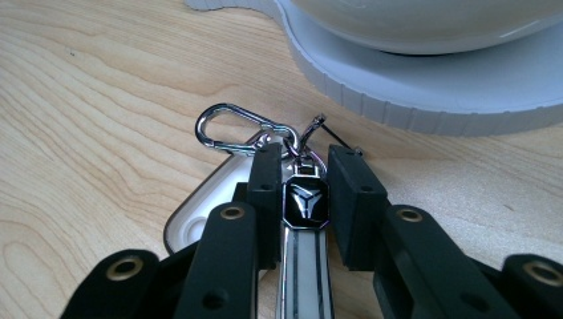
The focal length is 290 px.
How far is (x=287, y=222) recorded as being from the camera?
9.3 centimetres

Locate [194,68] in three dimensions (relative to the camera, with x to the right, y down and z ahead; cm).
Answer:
(-5.1, -5.4, 17.0)

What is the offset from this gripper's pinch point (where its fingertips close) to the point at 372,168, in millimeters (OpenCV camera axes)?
(29, -3, 6)

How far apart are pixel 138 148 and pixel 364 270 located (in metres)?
0.126

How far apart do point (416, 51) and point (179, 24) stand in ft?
0.519

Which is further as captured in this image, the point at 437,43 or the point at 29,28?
the point at 29,28

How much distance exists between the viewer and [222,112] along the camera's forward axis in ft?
0.491

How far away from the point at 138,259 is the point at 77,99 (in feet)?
0.555

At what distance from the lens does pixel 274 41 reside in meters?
0.165

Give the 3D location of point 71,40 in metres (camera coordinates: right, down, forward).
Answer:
(-0.159, -0.090, 0.217)

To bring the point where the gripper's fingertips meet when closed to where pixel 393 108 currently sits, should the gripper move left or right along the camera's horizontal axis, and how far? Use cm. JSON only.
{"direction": "right", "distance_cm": 3.6}

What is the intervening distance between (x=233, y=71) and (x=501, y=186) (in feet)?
0.443

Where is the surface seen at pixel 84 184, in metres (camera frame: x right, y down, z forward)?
(-0.103, 0.013, 0.150)

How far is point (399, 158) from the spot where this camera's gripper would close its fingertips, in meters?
0.040

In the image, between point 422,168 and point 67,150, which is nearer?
point 422,168

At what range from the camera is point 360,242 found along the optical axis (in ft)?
0.257

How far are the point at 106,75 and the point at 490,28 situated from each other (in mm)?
203

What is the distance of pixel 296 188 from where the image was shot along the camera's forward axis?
3.79 inches

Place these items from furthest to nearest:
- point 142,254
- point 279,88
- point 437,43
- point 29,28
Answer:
point 29,28 > point 279,88 > point 437,43 > point 142,254

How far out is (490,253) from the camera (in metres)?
0.096

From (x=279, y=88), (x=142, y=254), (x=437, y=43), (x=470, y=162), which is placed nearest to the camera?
(x=142, y=254)

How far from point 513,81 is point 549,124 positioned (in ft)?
0.070

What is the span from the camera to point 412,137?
120 millimetres

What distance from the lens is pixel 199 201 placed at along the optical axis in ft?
0.424

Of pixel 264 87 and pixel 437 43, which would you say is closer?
pixel 437 43

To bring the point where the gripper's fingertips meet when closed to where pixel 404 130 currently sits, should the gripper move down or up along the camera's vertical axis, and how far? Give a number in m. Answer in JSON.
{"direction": "up", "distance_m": 0.019}

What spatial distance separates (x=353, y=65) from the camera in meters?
0.127
